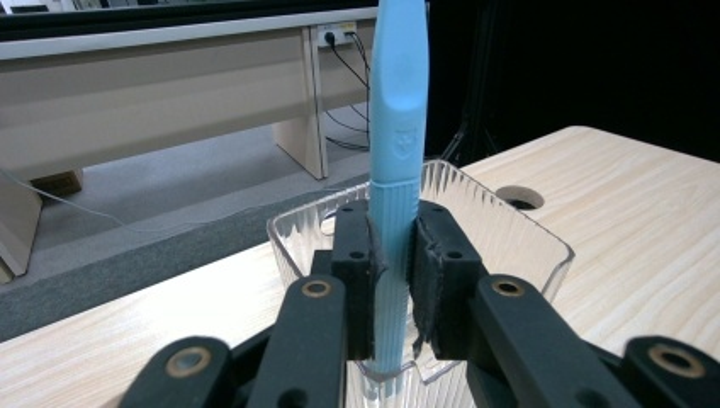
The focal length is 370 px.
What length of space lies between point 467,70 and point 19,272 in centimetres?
176.2

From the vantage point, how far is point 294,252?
7.07 inches

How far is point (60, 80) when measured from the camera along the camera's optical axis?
1053 millimetres

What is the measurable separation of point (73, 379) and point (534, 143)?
0.537 metres

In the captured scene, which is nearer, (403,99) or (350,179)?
(403,99)

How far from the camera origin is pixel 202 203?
1.661 m

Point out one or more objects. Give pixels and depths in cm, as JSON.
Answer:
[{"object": "toothbrush", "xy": [394, 128], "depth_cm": 8.4}, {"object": "container", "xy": [510, 237], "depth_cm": 18.2}]

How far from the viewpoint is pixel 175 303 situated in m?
0.277

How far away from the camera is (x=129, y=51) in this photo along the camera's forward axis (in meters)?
1.112

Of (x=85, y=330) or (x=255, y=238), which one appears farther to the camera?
(x=255, y=238)

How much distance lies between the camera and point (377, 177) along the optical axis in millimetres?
90

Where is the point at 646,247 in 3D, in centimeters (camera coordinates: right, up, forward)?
(24.8, -3.7, 31.7)

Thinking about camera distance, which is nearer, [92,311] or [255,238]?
[92,311]

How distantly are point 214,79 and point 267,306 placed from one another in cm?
122.1

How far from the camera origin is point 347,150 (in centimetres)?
203.0

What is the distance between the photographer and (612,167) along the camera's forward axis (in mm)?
440

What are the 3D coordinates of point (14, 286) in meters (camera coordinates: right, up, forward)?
(-1.173, -0.278, 1.243)

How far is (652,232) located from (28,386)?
1.609 feet
